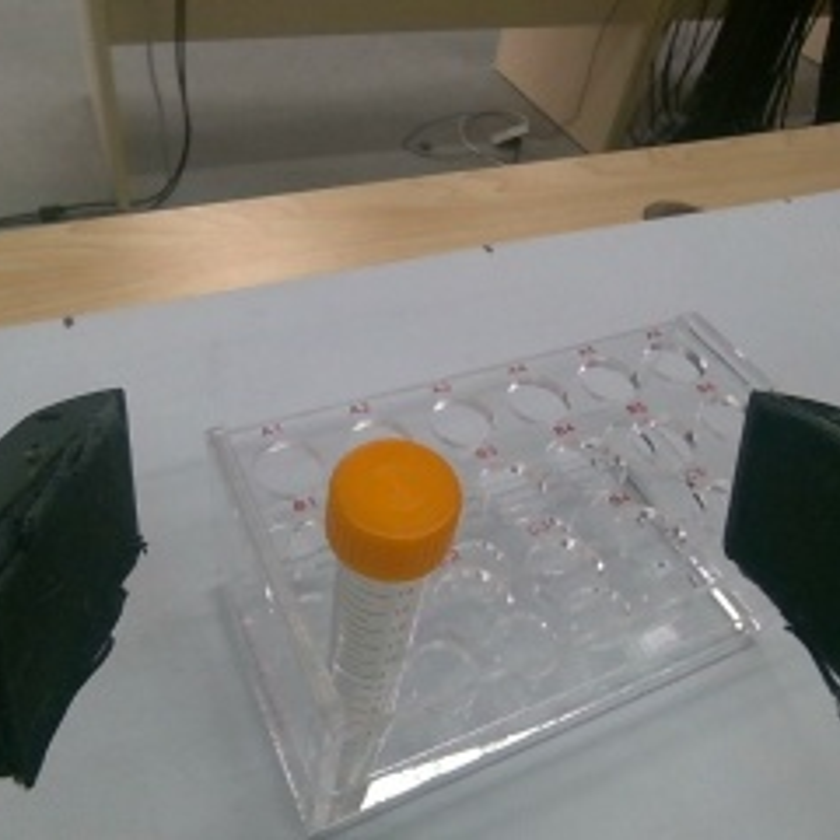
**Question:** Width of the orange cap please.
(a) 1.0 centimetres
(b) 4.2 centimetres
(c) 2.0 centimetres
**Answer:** (c) 2.0 centimetres

